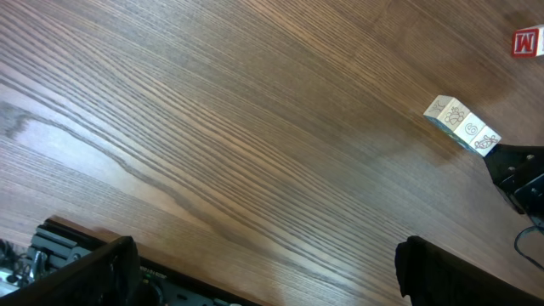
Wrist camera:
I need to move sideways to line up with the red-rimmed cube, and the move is 29 centimeters right.
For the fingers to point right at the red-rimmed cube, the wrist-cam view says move up.
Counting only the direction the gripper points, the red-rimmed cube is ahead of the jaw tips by 27 centimeters.
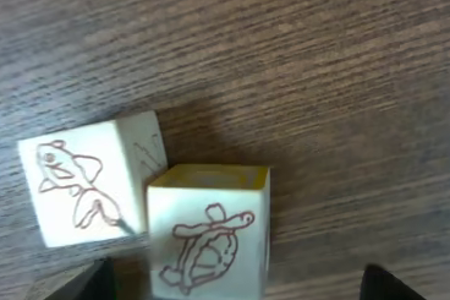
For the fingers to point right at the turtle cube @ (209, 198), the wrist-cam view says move up.
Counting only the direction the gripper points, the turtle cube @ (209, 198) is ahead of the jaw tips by 1 centimeter.
